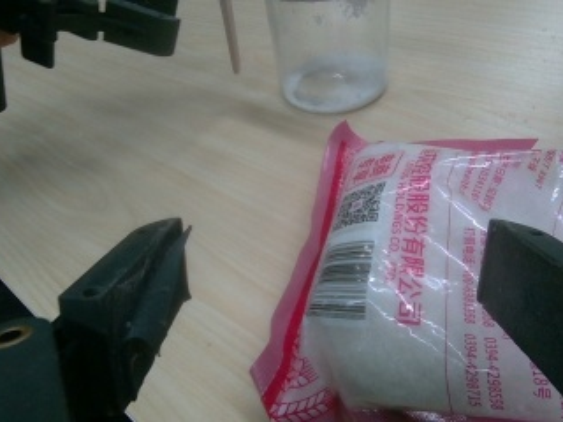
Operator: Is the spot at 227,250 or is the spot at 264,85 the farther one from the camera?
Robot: the spot at 264,85
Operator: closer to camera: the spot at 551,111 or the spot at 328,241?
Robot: the spot at 328,241
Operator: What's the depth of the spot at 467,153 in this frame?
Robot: approximately 14.8 cm
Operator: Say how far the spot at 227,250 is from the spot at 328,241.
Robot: approximately 6.8 cm
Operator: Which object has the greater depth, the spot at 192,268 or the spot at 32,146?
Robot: the spot at 32,146
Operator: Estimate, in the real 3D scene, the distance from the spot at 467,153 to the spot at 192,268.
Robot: approximately 13.6 cm
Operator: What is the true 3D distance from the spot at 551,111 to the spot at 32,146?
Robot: approximately 36.1 cm
